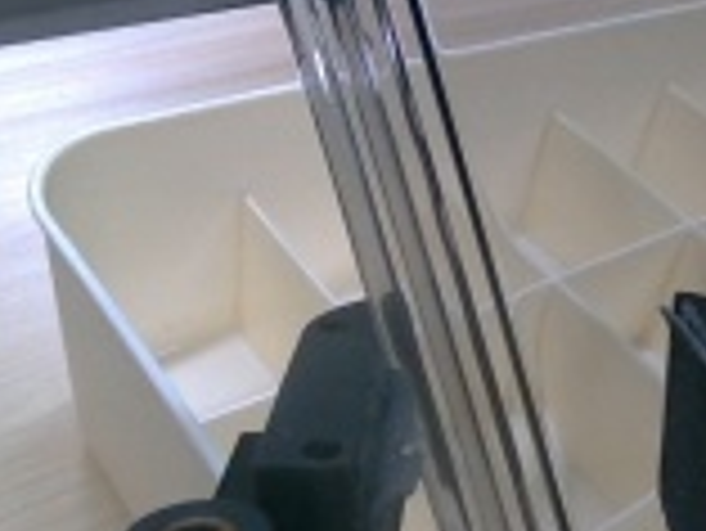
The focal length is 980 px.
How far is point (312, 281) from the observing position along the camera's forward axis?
0.243 m

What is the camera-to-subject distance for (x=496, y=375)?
3.28 inches

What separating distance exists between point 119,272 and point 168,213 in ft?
0.063

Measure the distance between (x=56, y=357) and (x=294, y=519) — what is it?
0.707 feet

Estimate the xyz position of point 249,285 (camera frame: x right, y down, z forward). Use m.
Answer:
(-0.028, 0.006, 0.270)

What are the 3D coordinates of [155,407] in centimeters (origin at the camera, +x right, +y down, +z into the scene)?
(-3.7, 2.7, 18.8)

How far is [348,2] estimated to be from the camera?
0.076 m

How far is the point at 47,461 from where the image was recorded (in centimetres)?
25.0

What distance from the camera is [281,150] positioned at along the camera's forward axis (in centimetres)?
26.4

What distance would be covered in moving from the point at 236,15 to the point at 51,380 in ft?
0.721

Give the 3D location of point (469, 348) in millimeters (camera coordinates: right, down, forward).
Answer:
(10, 7, 83)

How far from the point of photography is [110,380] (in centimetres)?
21.0

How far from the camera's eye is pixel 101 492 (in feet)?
0.804

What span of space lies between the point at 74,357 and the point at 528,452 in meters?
0.169

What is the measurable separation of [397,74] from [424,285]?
1.8 cm

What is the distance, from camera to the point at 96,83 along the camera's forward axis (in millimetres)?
380

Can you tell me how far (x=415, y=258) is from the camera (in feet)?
0.270

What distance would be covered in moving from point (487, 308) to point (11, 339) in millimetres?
223
